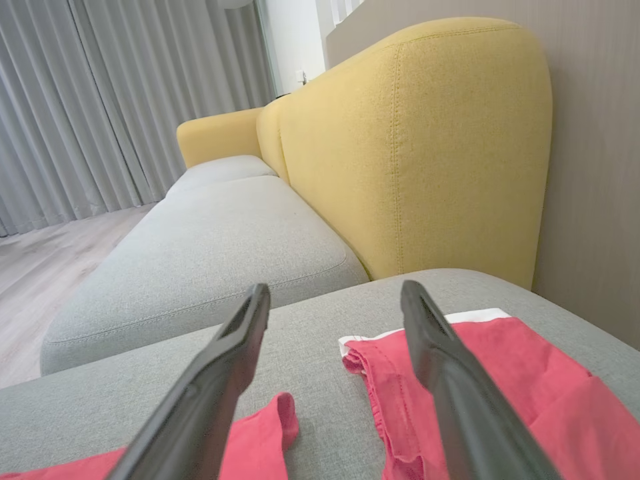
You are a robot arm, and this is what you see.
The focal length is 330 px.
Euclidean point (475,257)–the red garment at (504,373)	370mm.
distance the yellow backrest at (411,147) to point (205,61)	3335mm.
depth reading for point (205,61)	3190mm.
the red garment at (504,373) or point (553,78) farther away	Point (553,78).
